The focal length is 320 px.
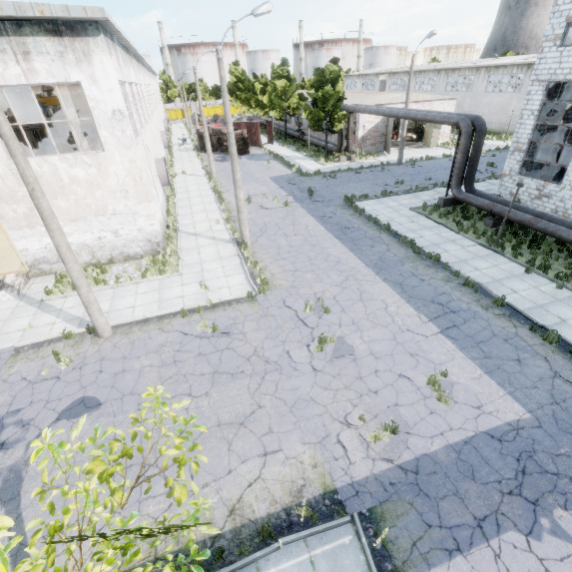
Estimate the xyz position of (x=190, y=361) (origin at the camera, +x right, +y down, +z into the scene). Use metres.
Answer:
(-3.18, 2.53, 10.68)

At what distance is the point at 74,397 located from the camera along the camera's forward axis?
31.9 ft

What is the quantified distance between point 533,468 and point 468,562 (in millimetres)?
2777

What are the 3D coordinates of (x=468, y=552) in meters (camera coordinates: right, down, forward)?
(3.48, 5.08, 5.91)

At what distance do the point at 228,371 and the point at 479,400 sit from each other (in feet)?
24.2

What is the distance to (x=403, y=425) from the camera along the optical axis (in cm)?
814

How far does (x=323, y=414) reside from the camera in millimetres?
8643

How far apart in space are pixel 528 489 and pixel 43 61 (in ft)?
66.9

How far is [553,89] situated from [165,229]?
80.6 ft

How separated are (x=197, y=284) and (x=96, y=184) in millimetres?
6606

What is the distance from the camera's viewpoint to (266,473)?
7429 mm

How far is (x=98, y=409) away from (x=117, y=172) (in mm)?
10896

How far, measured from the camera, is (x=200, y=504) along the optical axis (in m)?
3.45

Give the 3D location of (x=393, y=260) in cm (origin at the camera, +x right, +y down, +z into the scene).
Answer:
(534, -128, 1569)

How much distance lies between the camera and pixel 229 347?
11.1m

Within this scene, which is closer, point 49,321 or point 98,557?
point 98,557

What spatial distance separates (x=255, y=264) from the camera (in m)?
15.8

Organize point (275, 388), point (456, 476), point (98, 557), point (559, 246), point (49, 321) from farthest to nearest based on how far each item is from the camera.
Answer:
point (559, 246) > point (49, 321) > point (275, 388) > point (456, 476) > point (98, 557)

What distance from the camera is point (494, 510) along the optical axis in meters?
6.46

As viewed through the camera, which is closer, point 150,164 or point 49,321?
point 49,321

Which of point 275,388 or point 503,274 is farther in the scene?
point 503,274

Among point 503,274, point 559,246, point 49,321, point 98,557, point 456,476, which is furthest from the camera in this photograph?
point 559,246

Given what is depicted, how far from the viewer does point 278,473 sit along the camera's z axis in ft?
24.3
